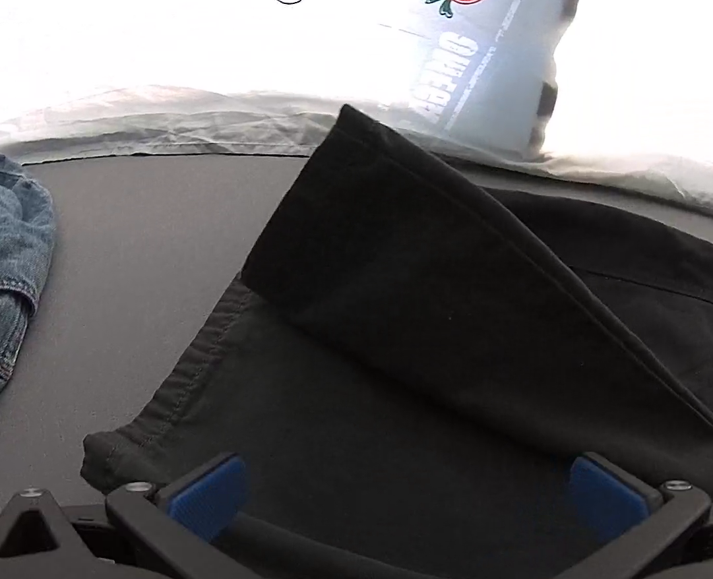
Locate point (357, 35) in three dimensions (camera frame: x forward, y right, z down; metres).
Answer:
(0.363, -0.004, -0.209)

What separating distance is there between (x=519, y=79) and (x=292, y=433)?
12.70 inches

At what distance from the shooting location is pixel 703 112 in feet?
1.10

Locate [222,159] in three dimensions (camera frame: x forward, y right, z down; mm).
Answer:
(422, -122, -118)

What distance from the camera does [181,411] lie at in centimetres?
22.3

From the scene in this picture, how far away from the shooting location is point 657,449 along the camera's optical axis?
0.19 m

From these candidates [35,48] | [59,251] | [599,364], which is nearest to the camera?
[599,364]

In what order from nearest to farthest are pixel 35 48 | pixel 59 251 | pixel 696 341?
pixel 696 341
pixel 59 251
pixel 35 48

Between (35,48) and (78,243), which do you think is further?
(35,48)

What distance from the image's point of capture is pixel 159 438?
8.16 inches

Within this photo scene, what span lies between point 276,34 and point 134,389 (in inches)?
11.89

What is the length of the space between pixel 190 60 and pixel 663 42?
40.8cm

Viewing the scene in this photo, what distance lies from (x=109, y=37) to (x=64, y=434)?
0.37m

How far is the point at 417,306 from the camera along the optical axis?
22.1cm

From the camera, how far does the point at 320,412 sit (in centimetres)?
22.0

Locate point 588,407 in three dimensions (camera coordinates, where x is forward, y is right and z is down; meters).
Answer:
(0.203, 0.107, 0.054)

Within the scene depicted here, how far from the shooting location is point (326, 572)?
0.501 ft

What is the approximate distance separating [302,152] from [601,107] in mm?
262

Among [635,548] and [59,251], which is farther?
[59,251]

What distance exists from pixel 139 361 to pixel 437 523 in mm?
181

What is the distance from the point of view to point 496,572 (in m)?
0.17

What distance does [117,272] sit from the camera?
0.31 meters

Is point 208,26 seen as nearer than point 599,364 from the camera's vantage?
No
